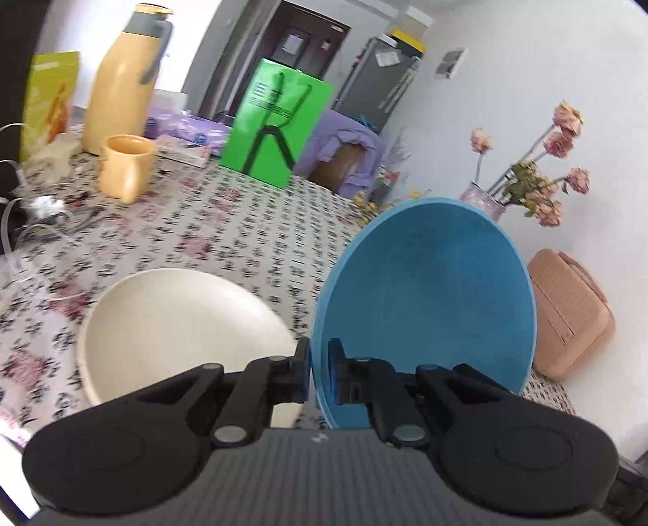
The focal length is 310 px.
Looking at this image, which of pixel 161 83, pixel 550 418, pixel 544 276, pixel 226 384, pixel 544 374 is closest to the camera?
pixel 550 418

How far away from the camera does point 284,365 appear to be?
0.329ft

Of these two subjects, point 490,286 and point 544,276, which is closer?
point 490,286

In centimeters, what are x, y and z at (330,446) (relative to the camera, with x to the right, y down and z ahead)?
(0.1, 3.7, 5.5)

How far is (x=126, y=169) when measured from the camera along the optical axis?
35.7 centimetres

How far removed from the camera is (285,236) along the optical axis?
20.99 inches

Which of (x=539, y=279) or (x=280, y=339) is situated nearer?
(x=280, y=339)

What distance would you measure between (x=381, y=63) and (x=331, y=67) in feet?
5.820

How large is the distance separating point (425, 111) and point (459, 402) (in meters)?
2.568

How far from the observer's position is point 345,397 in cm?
9.6

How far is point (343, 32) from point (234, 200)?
470.0cm

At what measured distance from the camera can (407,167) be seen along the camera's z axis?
2.137m

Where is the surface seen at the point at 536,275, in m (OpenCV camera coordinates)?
(0.568, 0.030, 0.674)

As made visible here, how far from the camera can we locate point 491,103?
1.359 metres

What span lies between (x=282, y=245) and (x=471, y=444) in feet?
1.534

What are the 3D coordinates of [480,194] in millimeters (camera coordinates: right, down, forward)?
(406, -179, 709)

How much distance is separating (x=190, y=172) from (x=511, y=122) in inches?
56.37

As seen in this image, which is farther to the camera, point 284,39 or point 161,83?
point 284,39

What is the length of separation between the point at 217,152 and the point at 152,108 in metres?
0.204

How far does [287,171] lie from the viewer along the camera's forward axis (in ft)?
2.242

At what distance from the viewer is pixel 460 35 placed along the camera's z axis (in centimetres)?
191.6

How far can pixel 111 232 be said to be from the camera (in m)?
0.328

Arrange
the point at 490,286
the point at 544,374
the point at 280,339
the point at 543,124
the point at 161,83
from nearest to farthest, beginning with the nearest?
the point at 490,286 → the point at 280,339 → the point at 544,374 → the point at 543,124 → the point at 161,83
